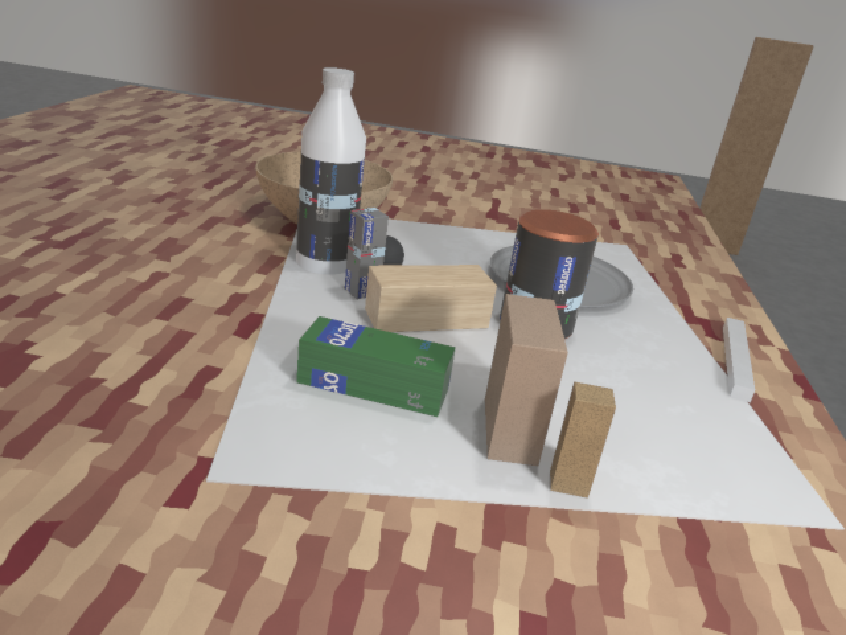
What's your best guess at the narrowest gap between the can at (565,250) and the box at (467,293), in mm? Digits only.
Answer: 15
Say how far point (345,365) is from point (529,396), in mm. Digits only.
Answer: 146
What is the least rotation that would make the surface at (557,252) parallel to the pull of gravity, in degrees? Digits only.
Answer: 0
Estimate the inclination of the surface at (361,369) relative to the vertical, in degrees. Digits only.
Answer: 0
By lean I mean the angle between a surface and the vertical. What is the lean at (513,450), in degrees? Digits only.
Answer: 0
